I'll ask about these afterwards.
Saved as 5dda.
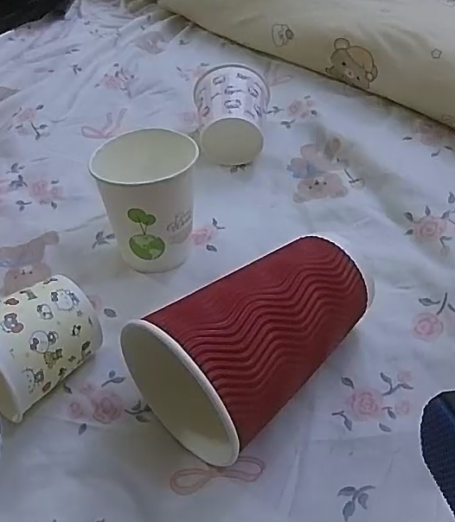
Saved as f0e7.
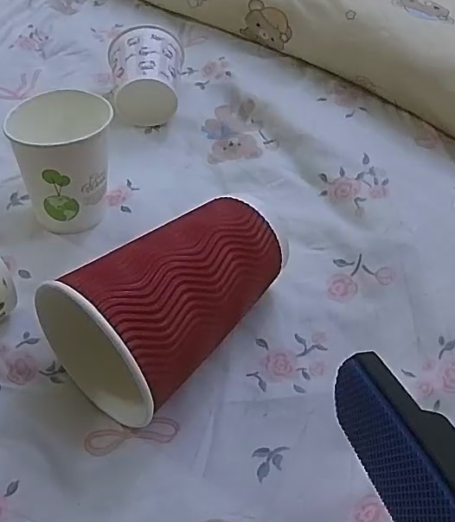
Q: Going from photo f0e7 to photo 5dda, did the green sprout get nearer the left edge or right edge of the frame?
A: Right edge
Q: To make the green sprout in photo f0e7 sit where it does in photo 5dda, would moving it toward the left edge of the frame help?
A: No
